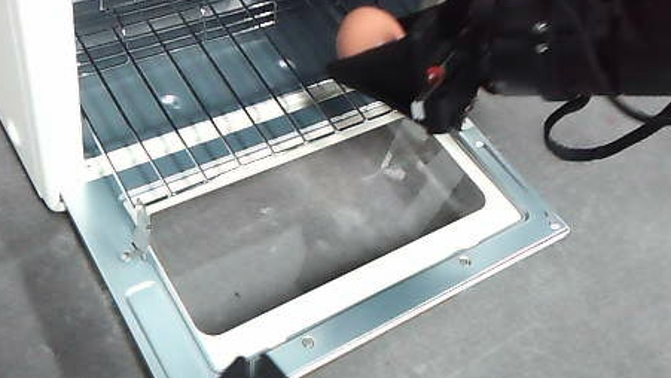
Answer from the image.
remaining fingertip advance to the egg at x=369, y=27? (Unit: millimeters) About 347 millimeters, forward only.
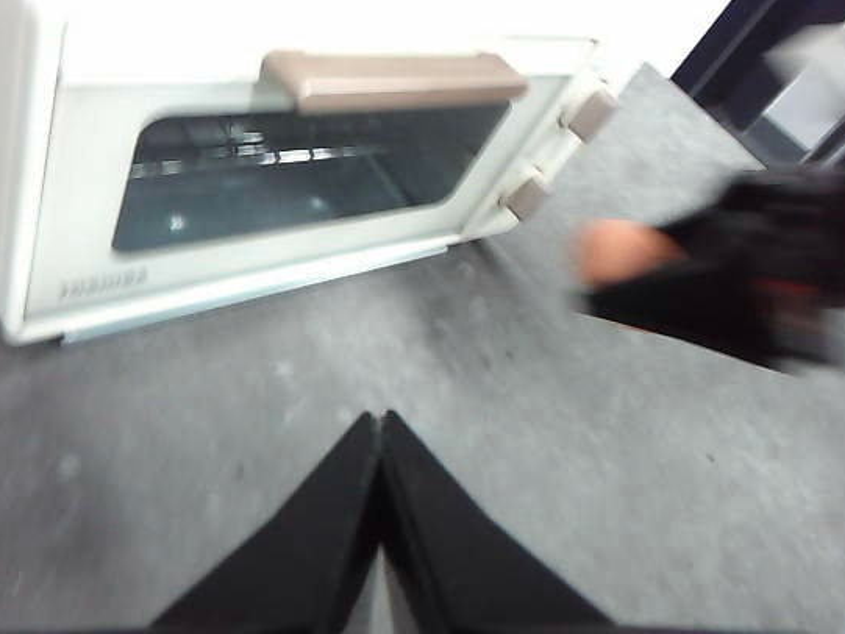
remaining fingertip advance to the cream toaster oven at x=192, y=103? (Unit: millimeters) About 177 millimeters, forward only.
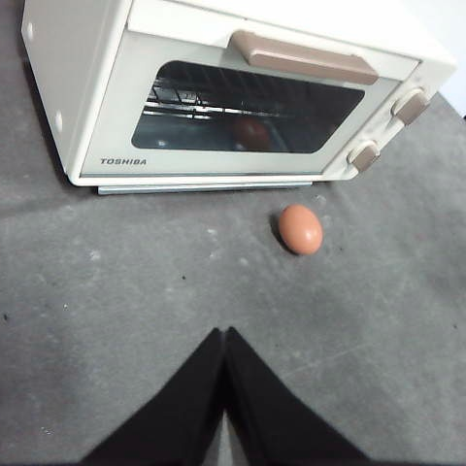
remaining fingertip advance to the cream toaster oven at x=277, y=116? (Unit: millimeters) About 325 millimeters, forward only.
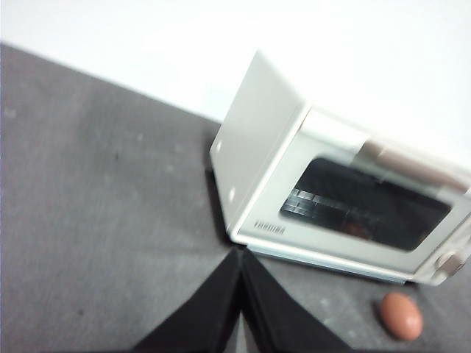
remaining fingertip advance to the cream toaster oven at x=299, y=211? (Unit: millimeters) About 247 millimeters, forward only.
